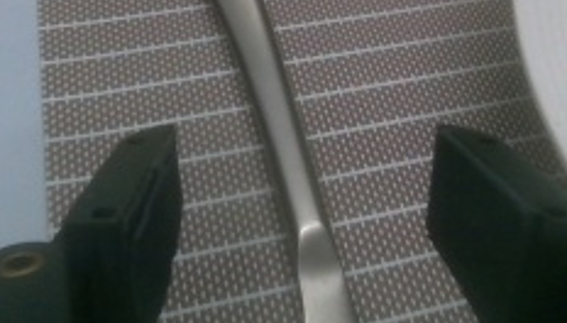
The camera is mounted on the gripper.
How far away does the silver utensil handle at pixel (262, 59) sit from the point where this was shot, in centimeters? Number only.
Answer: 15.5
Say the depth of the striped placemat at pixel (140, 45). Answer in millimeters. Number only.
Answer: 155
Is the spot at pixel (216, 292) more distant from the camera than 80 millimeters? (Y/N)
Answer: Y
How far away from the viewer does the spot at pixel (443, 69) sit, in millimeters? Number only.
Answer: 163
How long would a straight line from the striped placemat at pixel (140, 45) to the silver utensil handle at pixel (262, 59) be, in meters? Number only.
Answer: 0.037
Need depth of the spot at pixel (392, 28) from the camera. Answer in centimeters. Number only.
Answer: 16.8
